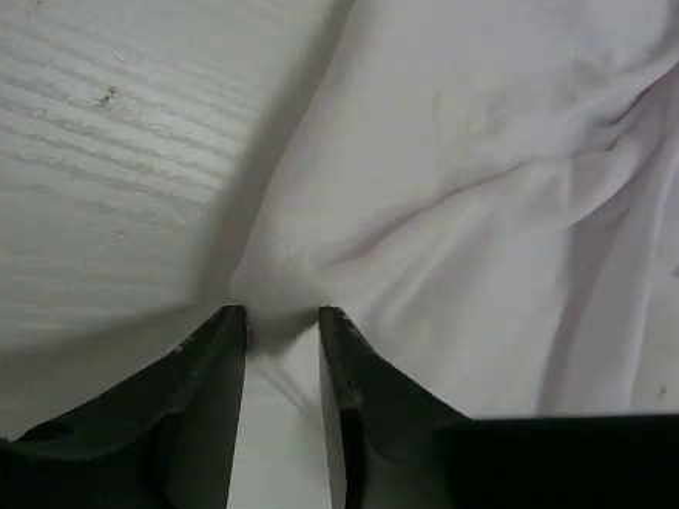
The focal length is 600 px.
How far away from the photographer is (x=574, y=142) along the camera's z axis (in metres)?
0.240

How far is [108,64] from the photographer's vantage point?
13.0 cm

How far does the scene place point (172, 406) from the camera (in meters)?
0.083

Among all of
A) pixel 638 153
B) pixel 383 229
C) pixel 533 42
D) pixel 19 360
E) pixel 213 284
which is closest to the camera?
pixel 19 360

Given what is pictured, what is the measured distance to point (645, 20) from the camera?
256 mm

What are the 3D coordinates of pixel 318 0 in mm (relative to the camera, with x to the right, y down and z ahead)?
(-6, -70, 165)

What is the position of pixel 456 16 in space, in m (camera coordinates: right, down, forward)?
(0.037, -0.077, 0.196)

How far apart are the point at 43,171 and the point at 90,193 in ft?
0.035

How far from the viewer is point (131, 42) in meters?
0.133

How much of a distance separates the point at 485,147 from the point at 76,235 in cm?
13.5

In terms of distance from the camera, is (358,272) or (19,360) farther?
(358,272)

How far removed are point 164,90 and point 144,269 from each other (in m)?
0.043

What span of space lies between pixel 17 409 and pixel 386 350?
0.341 feet

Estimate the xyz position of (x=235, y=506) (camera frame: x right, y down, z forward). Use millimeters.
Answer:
(-29, 70, 165)

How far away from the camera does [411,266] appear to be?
186 mm

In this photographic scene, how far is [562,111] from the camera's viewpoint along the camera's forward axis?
0.756 ft

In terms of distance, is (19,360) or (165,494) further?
(19,360)

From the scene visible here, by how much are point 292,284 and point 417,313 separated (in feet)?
0.162

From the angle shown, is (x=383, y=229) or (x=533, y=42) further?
(x=533, y=42)

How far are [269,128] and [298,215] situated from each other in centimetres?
2.4

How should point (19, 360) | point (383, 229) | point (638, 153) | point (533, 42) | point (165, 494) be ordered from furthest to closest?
point (638, 153), point (533, 42), point (383, 229), point (19, 360), point (165, 494)

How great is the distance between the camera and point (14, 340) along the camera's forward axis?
12.4cm

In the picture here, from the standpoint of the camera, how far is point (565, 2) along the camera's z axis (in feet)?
0.747
